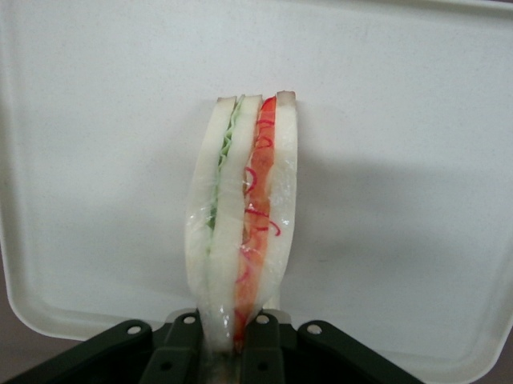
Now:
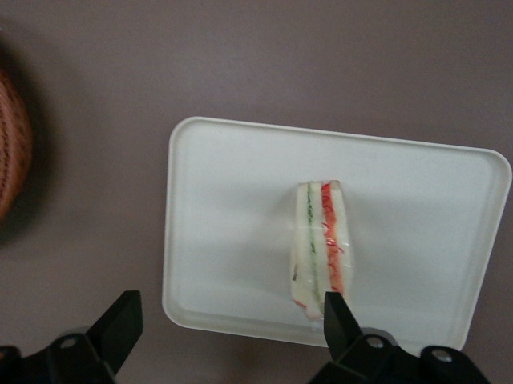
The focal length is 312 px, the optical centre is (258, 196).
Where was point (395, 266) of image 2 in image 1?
[393, 238]
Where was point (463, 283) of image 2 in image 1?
[504, 267]
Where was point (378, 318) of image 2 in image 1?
[362, 322]
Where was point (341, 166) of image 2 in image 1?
[303, 57]
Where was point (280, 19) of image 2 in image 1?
out of view
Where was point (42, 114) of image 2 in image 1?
out of view
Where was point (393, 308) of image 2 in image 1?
[387, 306]
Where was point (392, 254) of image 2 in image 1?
[389, 218]
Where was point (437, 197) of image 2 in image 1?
[474, 116]
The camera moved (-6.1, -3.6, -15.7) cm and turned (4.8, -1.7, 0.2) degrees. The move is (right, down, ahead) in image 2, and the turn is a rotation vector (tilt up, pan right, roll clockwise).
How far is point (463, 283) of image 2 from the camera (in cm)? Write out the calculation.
Same point in image 1: (504, 267)
Lens distortion: small
Corrected for the turn = (504, 267) rotated by (-4.8, 1.7, -0.2) degrees = (526, 296)
Shift in x = 526 - 463 = 63 px
Pixels from centre = 526 - 258 = 268 px
Depth = (focal length * move right - pixels from centre * move ahead) / shift = (312 * (-6.1) - 268 * (-15.7)) / 63 = (-1903.2 - (-4207.6)) / 63 = 2304.4 / 63 = 36.6 cm
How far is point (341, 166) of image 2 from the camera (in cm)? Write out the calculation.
Same point in image 1: (303, 57)
Lens distortion: small
Corrected for the turn = (303, 57) rotated by (-4.8, 1.7, -0.2) degrees = (310, 87)
Shift in y = 87 - 166 = -79 px
Pixels from centre = 87 - 196 = -109 px
Depth = (focal length * move down - pixels from centre * move ahead) / shift = (312 * (-3.6) - (-109) * (-15.7)) / (-79) = (-1123.2 - 1711.3) / (-79) = -2834.5 / (-79) = 35.9 cm
